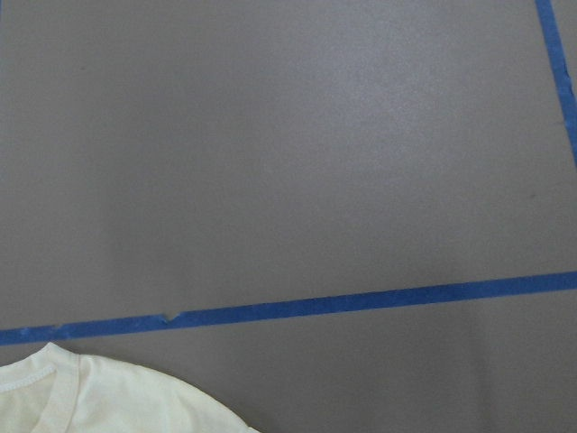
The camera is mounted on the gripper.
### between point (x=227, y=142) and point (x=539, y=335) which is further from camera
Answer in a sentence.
Seen from the camera, of point (x=227, y=142) and point (x=539, y=335) the further one is point (x=227, y=142).

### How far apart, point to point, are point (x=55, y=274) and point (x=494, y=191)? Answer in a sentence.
Point (x=494, y=191) lies at a distance from point (x=55, y=274) of about 28.7 cm.

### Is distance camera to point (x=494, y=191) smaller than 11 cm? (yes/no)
No.

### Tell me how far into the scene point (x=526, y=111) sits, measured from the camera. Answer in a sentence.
The camera is separated from point (x=526, y=111) by 26.3 cm.

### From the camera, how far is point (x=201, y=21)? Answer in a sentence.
The estimated depth of point (x=201, y=21) from the camera is 30.2 cm.

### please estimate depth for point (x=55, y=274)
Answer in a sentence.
Along the camera's viewing axis, point (x=55, y=274) is 27.7 cm out.

